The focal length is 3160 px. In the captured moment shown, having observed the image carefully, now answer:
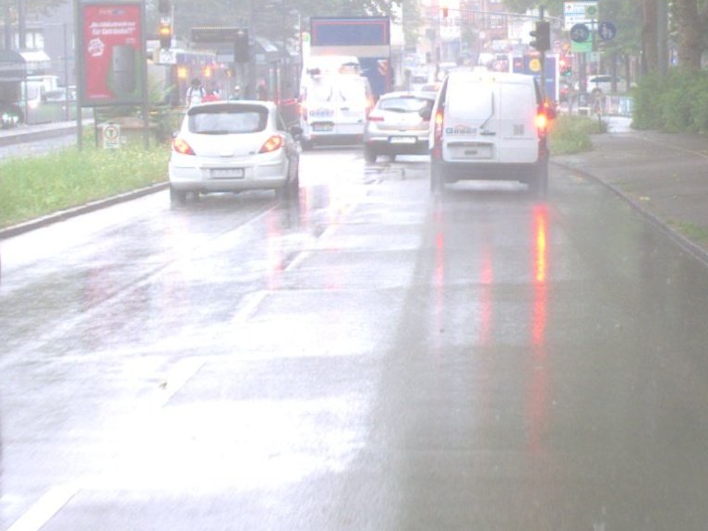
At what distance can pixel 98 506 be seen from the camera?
477 inches

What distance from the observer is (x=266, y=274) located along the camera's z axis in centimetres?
4427

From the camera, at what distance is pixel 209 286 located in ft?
145

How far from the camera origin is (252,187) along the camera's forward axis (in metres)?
44.1

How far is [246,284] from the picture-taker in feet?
145

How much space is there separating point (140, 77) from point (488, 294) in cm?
1409

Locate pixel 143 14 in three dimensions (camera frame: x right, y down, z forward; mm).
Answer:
(-3858, -4568, 58178)

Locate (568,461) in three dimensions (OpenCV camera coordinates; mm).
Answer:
(5325, 4827, 78730)

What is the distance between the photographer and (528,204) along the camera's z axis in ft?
151

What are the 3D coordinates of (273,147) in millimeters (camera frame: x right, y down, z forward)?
(-1119, -1641, 44184)

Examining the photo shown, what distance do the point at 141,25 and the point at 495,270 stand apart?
46.7 ft

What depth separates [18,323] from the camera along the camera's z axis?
1664 centimetres

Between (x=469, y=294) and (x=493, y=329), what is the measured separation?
2.03ft

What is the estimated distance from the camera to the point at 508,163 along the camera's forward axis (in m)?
45.8

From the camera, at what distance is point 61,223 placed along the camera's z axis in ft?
120
